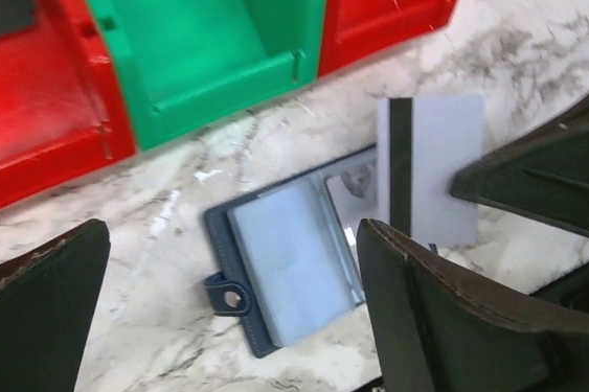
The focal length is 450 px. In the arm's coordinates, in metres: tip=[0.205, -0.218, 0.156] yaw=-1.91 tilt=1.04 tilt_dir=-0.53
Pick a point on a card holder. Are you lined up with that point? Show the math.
Card holder: pixel (234, 300)
Spot straight below the gripper: (171, 231)
Offset right in the picture ~ 0.038 m
Offset up in the picture ~ -0.043 m
Picture right, in the arm's axes = (cos(yaw), sin(yaw)) = (cos(-1.91), sin(-1.91)) = (-0.333, -0.943)
Picture up, in the arm's axes = (-sin(yaw), cos(yaw)) = (0.943, -0.333)
Move = offset right * picture right + offset up * picture up = 0.038 * (-0.333, -0.943) + (-0.043) * (0.943, -0.333) = (-0.053, -0.022) m
Goal = tip + move = (0.205, -0.218) + (-0.053, -0.022) = (0.152, -0.240) m
Distance to move = sqrt((-0.053)**2 + (-0.022)**2) = 0.057 m
Lined up (within 0.02 m)? 0.057 >= 0.02, so no
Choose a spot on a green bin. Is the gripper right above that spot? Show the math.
Green bin: pixel (210, 25)
Spot straight below the gripper: (171, 231)
Offset right in the picture ~ 0.021 m
Offset up in the picture ~ 0.136 m
Picture right, in the arm's axes = (cos(yaw), sin(yaw)) = (cos(-1.91), sin(-1.91)) = (-0.333, -0.943)
Picture up, in the arm's axes = (-sin(yaw), cos(yaw)) = (0.943, -0.333)
Move = offset right * picture right + offset up * picture up = 0.021 * (-0.333, -0.943) + 0.136 * (0.943, -0.333) = (0.121, -0.065) m
Goal = tip + move = (0.205, -0.218) + (0.121, -0.065) = (0.326, -0.283) m
Distance to move = sqrt(0.121**2 + (-0.065)**2) = 0.137 m
Lined up (within 0.02 m)? 0.137 >= 0.02, so no
